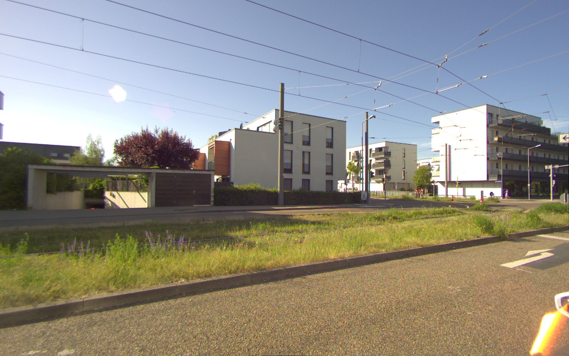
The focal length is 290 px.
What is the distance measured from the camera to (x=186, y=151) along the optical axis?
27769 mm

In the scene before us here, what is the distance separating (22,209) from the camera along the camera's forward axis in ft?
51.4

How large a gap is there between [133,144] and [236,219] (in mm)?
20299

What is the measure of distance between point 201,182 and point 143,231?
13.8 meters

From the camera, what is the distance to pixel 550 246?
23.0ft

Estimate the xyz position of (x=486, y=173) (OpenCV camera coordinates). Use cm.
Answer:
(3602, -109, 5268)

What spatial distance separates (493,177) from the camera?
52.2 m

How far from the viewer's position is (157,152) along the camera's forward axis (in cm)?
2599

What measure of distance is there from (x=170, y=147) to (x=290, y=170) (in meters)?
11.8

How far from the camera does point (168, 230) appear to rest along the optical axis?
29.4 feet

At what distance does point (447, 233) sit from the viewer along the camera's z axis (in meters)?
7.80

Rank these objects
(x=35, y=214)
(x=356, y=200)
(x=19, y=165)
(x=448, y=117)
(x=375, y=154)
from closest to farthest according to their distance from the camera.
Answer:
(x=35, y=214), (x=19, y=165), (x=356, y=200), (x=448, y=117), (x=375, y=154)

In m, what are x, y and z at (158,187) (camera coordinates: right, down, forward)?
(-8.92, 0.49, 20.26)

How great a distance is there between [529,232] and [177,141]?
26891 millimetres

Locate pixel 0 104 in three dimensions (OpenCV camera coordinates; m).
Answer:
(-27.75, -6.99, 28.26)

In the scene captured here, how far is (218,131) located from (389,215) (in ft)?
82.0

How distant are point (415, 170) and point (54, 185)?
6498 centimetres

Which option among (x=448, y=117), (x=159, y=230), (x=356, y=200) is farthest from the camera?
(x=448, y=117)

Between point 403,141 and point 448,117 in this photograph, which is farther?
point 403,141

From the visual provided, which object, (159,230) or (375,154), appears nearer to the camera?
(159,230)

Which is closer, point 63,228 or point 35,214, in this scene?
point 63,228

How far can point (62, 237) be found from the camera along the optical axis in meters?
7.97

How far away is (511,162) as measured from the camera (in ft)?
188
